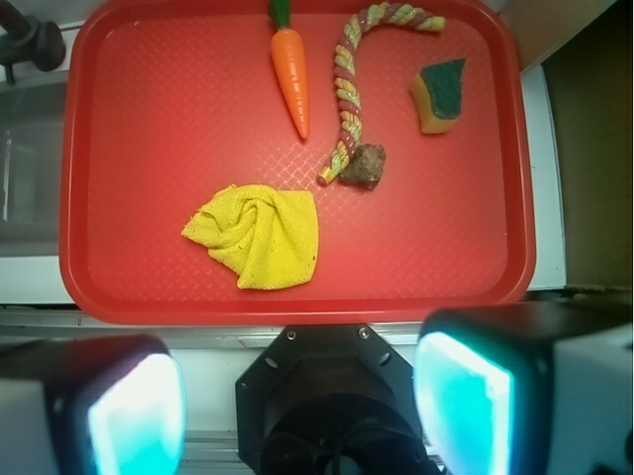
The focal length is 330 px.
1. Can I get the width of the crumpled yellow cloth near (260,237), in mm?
110 millimeters.
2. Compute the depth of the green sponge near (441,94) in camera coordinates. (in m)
0.263 meters.
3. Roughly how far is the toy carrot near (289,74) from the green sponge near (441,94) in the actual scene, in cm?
12.7 centimeters.
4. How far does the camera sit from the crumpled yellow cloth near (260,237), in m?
0.262 meters.
